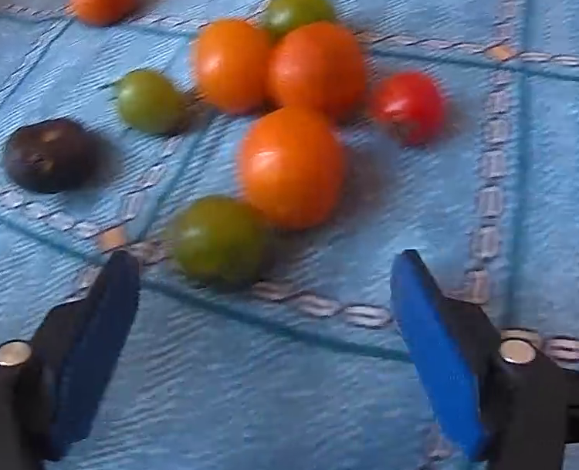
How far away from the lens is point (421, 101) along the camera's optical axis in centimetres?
16.1

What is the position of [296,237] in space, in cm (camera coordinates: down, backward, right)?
(0.1, -16.4, 0.3)

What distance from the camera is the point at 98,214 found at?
0.180m

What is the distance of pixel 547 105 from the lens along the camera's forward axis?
0.568 ft

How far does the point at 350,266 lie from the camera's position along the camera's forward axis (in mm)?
156

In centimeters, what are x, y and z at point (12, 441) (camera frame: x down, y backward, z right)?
(3.3, -5.7, -3.9)

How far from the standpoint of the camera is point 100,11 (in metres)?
0.231

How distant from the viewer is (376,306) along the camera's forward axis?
148mm

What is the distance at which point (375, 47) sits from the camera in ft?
0.679

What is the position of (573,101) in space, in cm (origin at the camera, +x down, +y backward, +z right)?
(-5.1, -17.1, 12.3)

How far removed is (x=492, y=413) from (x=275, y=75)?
0.458ft

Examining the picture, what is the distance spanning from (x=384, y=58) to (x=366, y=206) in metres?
0.081

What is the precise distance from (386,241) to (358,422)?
0.200 feet

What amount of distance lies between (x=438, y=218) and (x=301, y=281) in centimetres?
5.1

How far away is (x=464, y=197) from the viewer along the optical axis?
6.33 inches

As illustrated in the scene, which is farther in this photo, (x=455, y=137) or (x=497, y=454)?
(x=455, y=137)

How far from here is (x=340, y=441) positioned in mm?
127

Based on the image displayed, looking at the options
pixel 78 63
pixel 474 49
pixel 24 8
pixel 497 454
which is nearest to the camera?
pixel 497 454

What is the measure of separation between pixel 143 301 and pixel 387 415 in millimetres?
88

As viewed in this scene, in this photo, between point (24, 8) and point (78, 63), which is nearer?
point (78, 63)

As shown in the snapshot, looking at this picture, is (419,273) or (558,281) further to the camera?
(558,281)

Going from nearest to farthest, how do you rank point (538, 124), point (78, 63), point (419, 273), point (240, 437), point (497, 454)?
point (497, 454)
point (419, 273)
point (240, 437)
point (538, 124)
point (78, 63)

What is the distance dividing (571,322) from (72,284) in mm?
173
